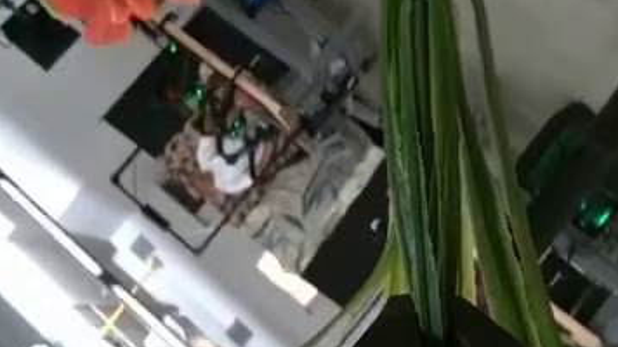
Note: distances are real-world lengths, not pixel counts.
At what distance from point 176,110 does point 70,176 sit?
4.051 ft

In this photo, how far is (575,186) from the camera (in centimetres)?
168.7

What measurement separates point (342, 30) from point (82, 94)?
2329 millimetres

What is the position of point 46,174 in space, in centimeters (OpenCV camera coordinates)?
(-200.1, 2.1, 460.3)

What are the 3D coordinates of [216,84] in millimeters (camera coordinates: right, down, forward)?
(-552, -536, 3592)

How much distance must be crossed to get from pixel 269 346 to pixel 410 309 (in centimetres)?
434.6

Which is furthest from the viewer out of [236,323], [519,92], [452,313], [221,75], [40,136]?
[40,136]

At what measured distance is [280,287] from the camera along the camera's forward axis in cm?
432.2

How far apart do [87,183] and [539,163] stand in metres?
3.432

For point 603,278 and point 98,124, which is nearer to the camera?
point 603,278

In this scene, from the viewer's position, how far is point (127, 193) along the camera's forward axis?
449.4 centimetres

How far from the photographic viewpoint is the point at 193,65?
368.5cm

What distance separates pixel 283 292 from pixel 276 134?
1.290 metres

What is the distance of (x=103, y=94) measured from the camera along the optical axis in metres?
4.730

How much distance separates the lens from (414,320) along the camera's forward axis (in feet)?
0.296

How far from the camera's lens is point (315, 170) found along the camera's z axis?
507.3cm

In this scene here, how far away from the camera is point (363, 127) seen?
16.941 feet

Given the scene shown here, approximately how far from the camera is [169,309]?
4291 mm

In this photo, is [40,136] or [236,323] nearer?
[236,323]

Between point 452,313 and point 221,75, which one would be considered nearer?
point 452,313

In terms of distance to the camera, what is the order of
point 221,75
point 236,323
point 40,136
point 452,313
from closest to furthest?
point 452,313 < point 221,75 < point 236,323 < point 40,136

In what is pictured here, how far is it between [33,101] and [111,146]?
75.8cm

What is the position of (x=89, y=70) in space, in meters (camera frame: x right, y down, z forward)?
(-1.717, -0.803, 4.785)
